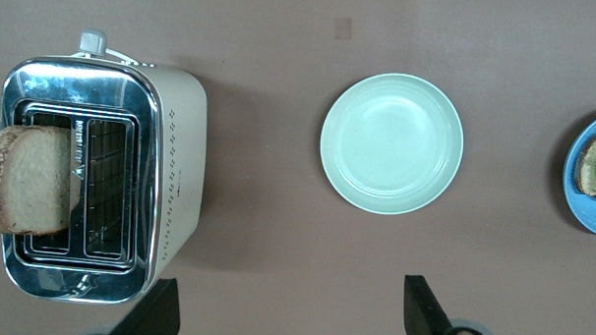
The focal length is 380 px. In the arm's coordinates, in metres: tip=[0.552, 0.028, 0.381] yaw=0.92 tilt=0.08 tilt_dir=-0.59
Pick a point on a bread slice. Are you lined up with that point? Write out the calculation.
Bread slice: at (33, 151)
Where the gripper would land: (309, 141)
Error right in the image ~ -0.242 m
Error up in the image ~ 0.029 m, after correcting for the viewing angle (in raw pixels, the point is below the landing spot)
Image right, in the arm's axes = (cos(yaw), sin(yaw)) = (cos(0.92), sin(0.92)) = (0.606, 0.796)
Image up, in the arm's axes = (-sin(yaw), cos(yaw)) = (-0.796, 0.606)
Move = error right * image right + error up * image up = -0.242 * (0.606, 0.796) + 0.029 * (-0.796, 0.606) = (-0.170, -0.175) m
Goal = tip + move = (0.552, 0.028) + (-0.170, -0.175) = (0.382, -0.147) m
Distance to move = sqrt((-0.170)**2 + (-0.175)**2) = 0.244 m
Lined up (within 0.02 m)? 0.244 >= 0.02, so no
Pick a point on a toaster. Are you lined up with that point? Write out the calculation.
Toaster: at (134, 115)
Where the gripper would land: (309, 141)
Error right in the image ~ -0.159 m
Error up in the image ~ 0.057 m
Image right, in the arm's axes = (cos(yaw), sin(yaw)) = (cos(0.92), sin(0.92)) = (0.606, 0.796)
Image up, in the arm's axes = (-sin(yaw), cos(yaw)) = (-0.796, 0.606)
Move = error right * image right + error up * image up = -0.159 * (0.606, 0.796) + 0.057 * (-0.796, 0.606) = (-0.142, -0.092) m
Goal = tip + move = (0.552, 0.028) + (-0.142, -0.092) = (0.410, -0.064) m
Distance to move = sqrt((-0.142)**2 + (-0.092)**2) = 0.169 m
Lined up (within 0.02 m)? 0.169 >= 0.02, so no
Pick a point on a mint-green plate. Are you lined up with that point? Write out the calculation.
Mint-green plate: at (391, 133)
Where the gripper would land: (309, 141)
Error right in the image ~ 0.118 m
Error up in the image ~ 0.009 m
Image right, in the arm's axes = (cos(yaw), sin(yaw)) = (cos(0.92), sin(0.92)) = (0.606, 0.796)
Image up, in the arm's axes = (-sin(yaw), cos(yaw)) = (-0.796, 0.606)
Move = error right * image right + error up * image up = 0.118 * (0.606, 0.796) + 0.009 * (-0.796, 0.606) = (0.064, 0.099) m
Goal = tip + move = (0.552, 0.028) + (0.064, 0.099) = (0.616, 0.127) m
Distance to move = sqrt(0.064**2 + 0.099**2) = 0.118 m
Lined up (within 0.02 m)? 0.118 >= 0.02, so no
